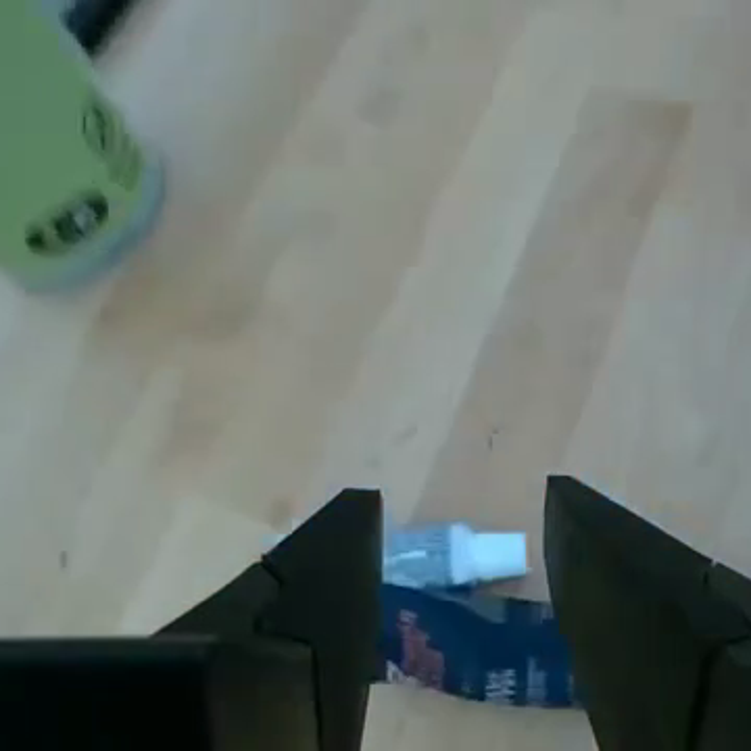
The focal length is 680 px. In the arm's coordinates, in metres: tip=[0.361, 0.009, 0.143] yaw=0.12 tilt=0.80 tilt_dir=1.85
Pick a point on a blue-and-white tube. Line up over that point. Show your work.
Blue-and-white tube: at (453, 558)
Spot straight below the gripper: (492, 605)
Error right in the image ≈ -0.013 m
Error up in the image ≈ 0.017 m
Image right, in the arm's axes = (cos(yaw), sin(yaw)) = (cos(0.12), sin(0.12)) = (0.993, 0.120)
Image up, in the arm's axes = (-sin(yaw), cos(yaw)) = (-0.120, 0.993)
Move = error right × image right + error up × image up = -0.013 × (0.993, 0.120) + 0.017 × (-0.120, 0.993) = (-0.015, 0.015) m
Target = tip + move = (0.361, 0.009) + (-0.015, 0.015) = (0.346, 0.024) m
Length of the move = √((-0.015)² + 0.015²) = 0.021 m
Lined up before moving (within 0.02 m)? 0.021 ≥ 0.02, so no
